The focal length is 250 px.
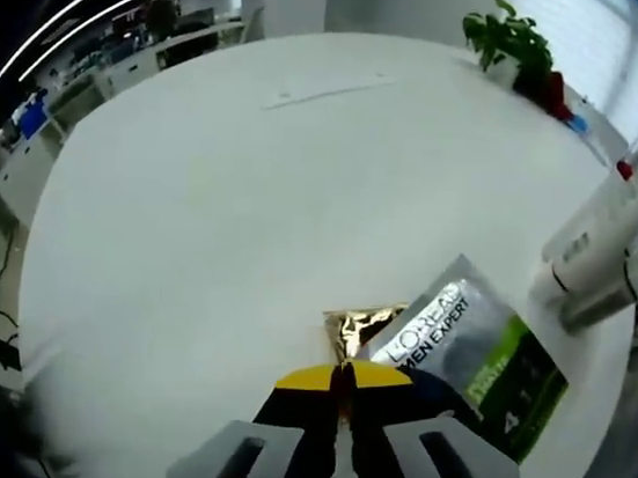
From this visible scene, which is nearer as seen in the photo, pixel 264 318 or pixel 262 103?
pixel 264 318

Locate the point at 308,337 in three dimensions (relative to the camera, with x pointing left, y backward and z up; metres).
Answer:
(0.007, -0.134, -0.057)

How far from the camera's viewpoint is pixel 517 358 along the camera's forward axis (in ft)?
0.37

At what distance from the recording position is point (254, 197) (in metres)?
0.19

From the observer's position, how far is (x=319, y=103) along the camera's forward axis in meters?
0.29

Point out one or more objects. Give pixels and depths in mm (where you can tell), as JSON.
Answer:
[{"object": "white table", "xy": [251, 182], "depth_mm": 204}, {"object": "potted plant", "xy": [515, 43]}, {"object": "crumpled gold foil sachet", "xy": [356, 324], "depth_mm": 129}]

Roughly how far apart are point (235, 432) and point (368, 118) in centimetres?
31.1

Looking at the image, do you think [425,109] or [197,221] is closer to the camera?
[197,221]

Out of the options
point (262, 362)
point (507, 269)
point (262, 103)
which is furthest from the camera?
point (262, 103)

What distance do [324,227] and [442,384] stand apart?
0.433 ft

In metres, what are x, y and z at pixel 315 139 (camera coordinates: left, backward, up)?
(0.005, -0.242, 0.104)

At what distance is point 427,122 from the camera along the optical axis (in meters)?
0.28

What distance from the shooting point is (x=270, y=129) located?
0.836ft

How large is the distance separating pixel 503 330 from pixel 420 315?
0.221ft

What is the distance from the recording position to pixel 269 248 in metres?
0.17

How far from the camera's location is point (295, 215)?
0.18m

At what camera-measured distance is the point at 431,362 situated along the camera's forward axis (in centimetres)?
11.7

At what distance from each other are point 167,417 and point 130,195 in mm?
215
